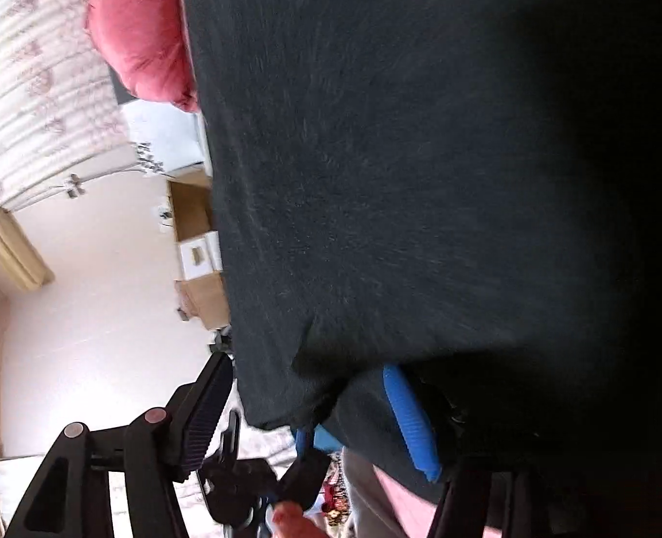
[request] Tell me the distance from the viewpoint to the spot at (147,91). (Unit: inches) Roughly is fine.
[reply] Roughly 27 inches
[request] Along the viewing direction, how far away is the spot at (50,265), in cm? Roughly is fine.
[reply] Roughly 164 centimeters
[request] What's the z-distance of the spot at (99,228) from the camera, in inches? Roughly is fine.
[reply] Roughly 66 inches
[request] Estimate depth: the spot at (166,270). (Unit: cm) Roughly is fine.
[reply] Roughly 186 centimeters
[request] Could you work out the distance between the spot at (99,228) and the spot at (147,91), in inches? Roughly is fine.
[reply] Roughly 59 inches
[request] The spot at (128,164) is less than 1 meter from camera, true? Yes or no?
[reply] No
